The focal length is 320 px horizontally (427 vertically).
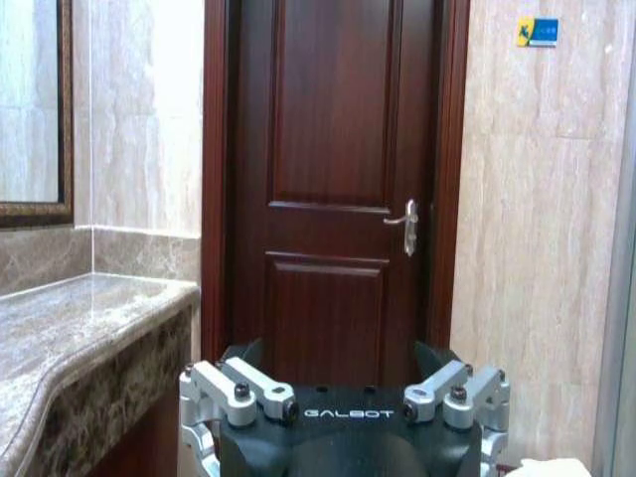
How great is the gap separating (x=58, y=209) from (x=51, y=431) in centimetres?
55.6

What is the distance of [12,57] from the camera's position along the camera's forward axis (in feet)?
3.374

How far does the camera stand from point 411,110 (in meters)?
1.083

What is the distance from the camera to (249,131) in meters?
1.099

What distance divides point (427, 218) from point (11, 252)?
1.131 metres

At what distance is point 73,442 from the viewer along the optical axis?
0.561m

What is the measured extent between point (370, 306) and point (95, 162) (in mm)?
966

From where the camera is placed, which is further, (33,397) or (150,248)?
(150,248)

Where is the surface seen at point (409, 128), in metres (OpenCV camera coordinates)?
(0.289, -0.285, 1.085)

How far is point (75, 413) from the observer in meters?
0.565

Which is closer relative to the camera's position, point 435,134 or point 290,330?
point 435,134

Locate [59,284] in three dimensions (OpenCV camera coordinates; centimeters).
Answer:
(-72.8, 9.0, 87.8)

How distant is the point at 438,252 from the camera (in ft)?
3.233

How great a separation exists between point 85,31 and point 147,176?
15.53 inches

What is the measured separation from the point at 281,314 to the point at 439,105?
72.8 cm

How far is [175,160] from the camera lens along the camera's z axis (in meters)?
1.027

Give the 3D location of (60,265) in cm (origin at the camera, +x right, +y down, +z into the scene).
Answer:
(-74.3, 5.2, 89.9)

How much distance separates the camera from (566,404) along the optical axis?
0.994 m

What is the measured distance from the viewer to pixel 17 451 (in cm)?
33.6

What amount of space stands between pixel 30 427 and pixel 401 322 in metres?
0.951
